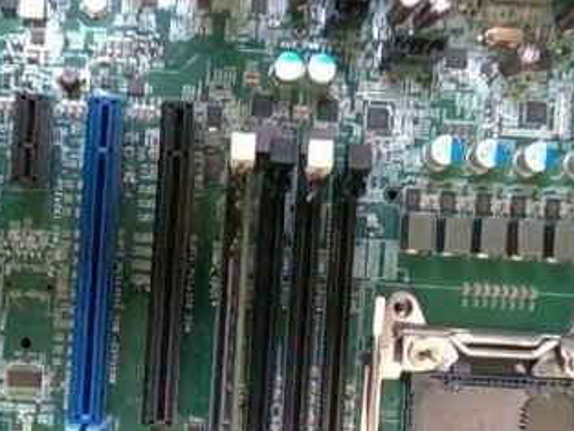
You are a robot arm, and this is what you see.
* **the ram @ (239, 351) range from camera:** 0.203 meters
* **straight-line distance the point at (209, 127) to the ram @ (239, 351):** 0.065 meters
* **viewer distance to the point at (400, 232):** 0.215 meters
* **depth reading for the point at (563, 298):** 0.220 meters
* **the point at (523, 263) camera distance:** 0.220 meters
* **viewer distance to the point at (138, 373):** 0.201 meters
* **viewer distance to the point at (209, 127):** 0.210 meters
